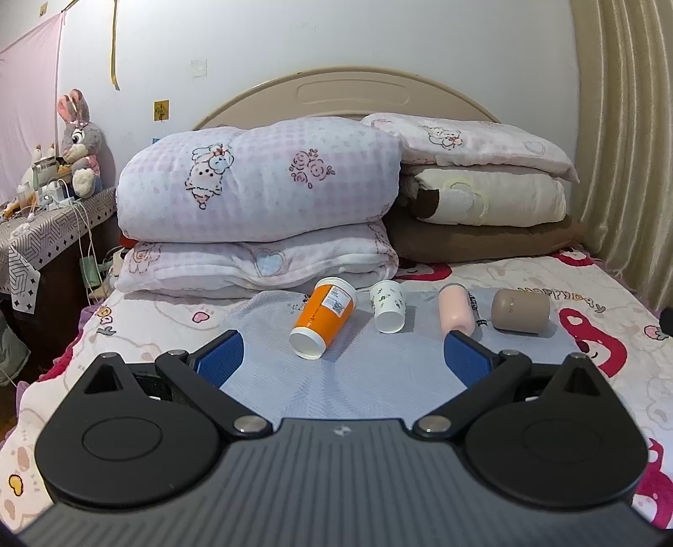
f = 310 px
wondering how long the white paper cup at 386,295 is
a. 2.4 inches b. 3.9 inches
b. 3.9 inches
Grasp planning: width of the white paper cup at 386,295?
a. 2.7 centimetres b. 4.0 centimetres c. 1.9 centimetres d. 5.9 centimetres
d. 5.9 centimetres
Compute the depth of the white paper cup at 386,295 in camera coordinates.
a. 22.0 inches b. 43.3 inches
a. 22.0 inches
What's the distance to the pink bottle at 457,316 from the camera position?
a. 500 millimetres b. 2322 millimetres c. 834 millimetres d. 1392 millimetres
a. 500 millimetres
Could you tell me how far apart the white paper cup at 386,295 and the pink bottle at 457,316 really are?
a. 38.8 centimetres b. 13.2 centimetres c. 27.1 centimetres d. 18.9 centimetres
b. 13.2 centimetres
